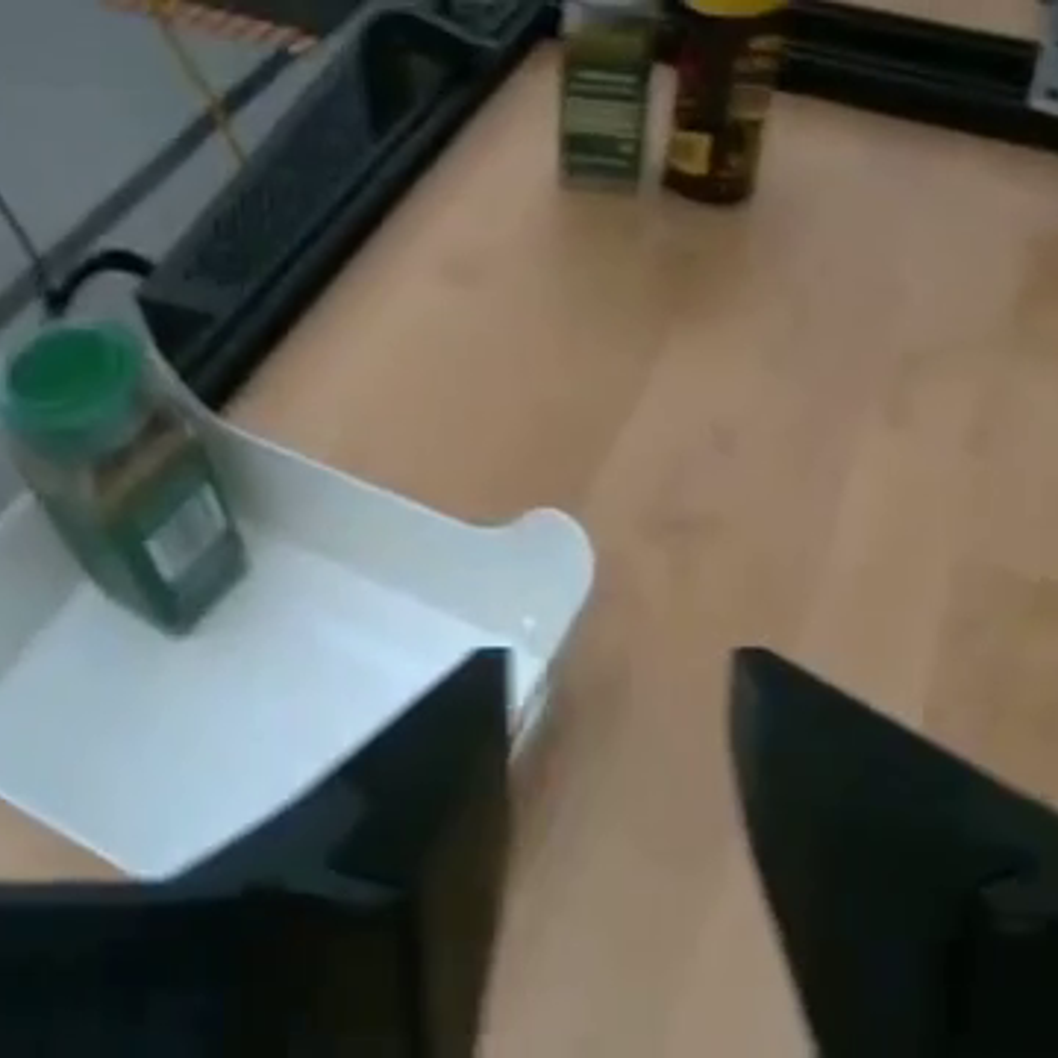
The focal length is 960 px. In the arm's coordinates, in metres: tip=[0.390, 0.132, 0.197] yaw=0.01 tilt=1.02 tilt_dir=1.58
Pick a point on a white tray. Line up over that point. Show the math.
White tray: pixel (436, 589)
Spot straight below the gripper: (570, 1052)
Error right in the picture ≈ -0.046 m
Error up in the picture ≈ 0.145 m
Picture right, in the arm's axes = (cos(yaw), sin(yaw)) = (cos(0.01), sin(0.01)) = (1.000, 0.010)
Picture up, in the arm's axes = (-sin(yaw), cos(yaw)) = (-0.010, 1.000)
Move = error right × picture right + error up × picture up = -0.046 × (1.000, 0.010) + 0.145 × (-0.010, 1.000) = (-0.047, 0.145) m
Target = tip + move = (0.390, 0.132) + (-0.047, 0.145) = (0.343, 0.277) m
Distance to move = √((-0.047)² + 0.145²) = 0.152 m
Already lined up (within 0.02 m)? 0.152 ≥ 0.02, so no
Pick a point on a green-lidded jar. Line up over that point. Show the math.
Green-lidded jar: pixel (113, 483)
Spot straight below the gripper: (570, 1052)
Error right in the picture ≈ -0.133 m
Error up in the picture ≈ 0.131 m
Picture right, in the arm's axes = (cos(yaw), sin(yaw)) = (cos(0.01), sin(0.01)) = (1.000, 0.010)
Picture up, in the arm's axes = (-sin(yaw), cos(yaw)) = (-0.010, 1.000)
Move = error right × picture right + error up × picture up = -0.133 × (1.000, 0.010) + 0.131 × (-0.010, 1.000) = (-0.134, 0.130) m
Target = tip + move = (0.390, 0.132) + (-0.134, 0.130) = (0.256, 0.262) m
Distance to move = √((-0.134)² + 0.130²) = 0.187 m
Already lined up (within 0.02 m)? 0.187 ≥ 0.02, so no
